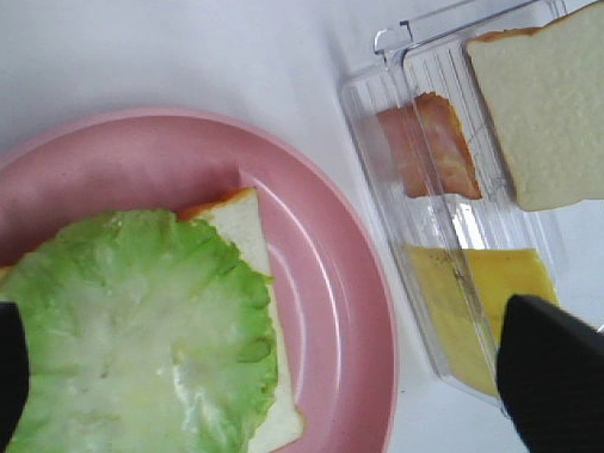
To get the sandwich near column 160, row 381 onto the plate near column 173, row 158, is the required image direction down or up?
up
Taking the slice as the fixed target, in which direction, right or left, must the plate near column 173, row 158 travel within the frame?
right
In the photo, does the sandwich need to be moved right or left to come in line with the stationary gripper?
right
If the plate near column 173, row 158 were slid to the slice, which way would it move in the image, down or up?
up
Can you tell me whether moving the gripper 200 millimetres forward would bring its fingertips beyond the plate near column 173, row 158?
yes
